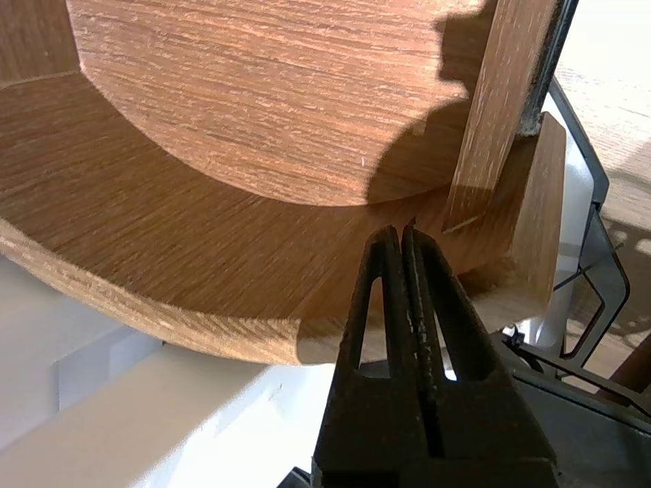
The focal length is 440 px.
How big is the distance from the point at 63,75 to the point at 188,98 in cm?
9.0

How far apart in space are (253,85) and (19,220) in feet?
0.434

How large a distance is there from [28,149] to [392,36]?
0.201 metres

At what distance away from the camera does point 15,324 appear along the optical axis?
21.4cm

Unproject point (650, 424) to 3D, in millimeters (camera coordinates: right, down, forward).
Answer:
(151, 84, 192)

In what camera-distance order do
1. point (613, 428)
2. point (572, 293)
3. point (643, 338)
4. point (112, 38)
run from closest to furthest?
point (613, 428) < point (112, 38) < point (572, 293) < point (643, 338)

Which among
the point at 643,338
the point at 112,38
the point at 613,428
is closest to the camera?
the point at 613,428

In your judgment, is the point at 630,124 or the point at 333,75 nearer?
the point at 333,75

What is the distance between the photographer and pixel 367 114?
21.1 cm

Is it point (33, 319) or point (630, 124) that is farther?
point (630, 124)

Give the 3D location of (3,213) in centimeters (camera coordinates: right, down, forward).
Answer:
(-15.3, -1.5, 21.6)

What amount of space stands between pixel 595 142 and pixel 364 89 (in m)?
0.560

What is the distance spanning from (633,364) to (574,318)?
11.83 inches

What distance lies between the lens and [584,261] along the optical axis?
46.2 cm

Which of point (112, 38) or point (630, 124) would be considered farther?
point (630, 124)

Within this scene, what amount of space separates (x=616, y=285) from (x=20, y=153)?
0.540m

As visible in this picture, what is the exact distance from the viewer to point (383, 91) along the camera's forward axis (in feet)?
0.662

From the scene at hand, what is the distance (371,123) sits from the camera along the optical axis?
0.211 metres

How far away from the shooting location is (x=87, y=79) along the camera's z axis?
0.963ft

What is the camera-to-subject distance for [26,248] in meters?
0.214

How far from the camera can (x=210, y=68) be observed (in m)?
0.246

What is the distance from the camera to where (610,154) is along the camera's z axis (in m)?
0.612

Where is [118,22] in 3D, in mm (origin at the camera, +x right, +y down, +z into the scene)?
(-120, -129, 261)
